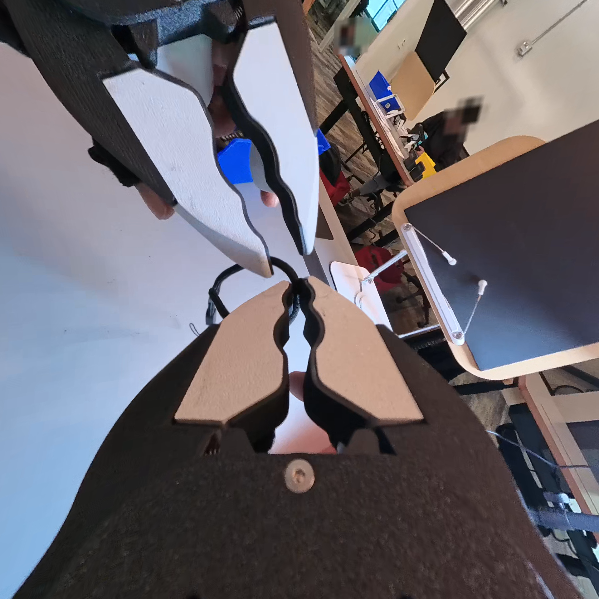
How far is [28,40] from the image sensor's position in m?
0.072

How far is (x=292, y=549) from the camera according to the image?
0.041 m

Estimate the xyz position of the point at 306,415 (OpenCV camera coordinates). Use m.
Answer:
(0.009, 0.153, 0.332)

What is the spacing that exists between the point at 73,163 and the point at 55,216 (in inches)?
2.80

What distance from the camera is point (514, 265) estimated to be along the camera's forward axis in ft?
1.219

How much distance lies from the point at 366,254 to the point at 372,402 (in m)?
1.805

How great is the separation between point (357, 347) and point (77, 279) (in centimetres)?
25.9

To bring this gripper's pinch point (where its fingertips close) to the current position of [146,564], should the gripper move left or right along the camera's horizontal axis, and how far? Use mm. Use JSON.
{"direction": "left", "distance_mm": 23}

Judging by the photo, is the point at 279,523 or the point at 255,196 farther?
the point at 255,196

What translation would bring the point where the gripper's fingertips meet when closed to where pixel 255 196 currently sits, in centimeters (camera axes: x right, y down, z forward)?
(-7.7, -17.5, 30.3)

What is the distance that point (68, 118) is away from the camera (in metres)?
0.276

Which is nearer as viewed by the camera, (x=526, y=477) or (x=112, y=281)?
(x=112, y=281)

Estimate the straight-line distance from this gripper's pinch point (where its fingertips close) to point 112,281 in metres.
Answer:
0.205

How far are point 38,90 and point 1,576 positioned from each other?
412 mm

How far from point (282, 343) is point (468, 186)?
1.526ft

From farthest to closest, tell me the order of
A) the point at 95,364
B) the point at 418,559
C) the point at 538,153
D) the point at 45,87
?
the point at 538,153, the point at 45,87, the point at 95,364, the point at 418,559

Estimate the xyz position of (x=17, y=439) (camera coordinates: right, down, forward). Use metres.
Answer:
(-0.187, 0.093, 0.167)

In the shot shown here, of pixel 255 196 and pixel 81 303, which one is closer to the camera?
pixel 81 303

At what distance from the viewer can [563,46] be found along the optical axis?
307.0 centimetres

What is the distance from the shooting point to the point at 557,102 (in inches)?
123.42

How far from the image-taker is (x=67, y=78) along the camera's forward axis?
0.254 feet

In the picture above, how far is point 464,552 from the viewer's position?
1.59 inches

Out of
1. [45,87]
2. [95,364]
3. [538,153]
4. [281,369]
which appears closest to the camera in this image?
[281,369]

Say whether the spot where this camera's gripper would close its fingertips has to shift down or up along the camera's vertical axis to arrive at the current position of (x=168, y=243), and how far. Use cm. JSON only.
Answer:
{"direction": "up", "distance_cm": 5.8}

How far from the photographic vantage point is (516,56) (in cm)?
334.6

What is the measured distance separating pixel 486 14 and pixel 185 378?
5.897 m

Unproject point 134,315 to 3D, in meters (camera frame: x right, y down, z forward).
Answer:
(-0.159, 0.016, 0.243)
